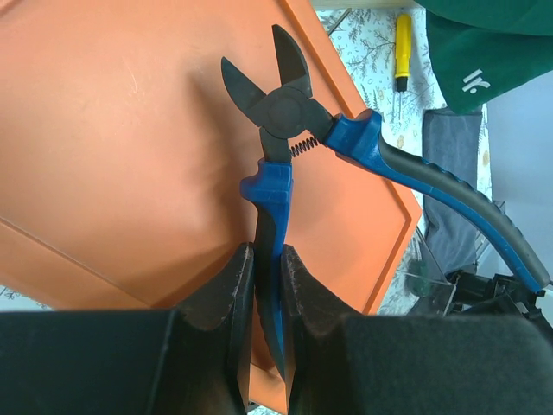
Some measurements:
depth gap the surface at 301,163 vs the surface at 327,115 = 5.1cm
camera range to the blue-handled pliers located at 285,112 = 11.8cm
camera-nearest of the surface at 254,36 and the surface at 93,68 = The surface at 93,68
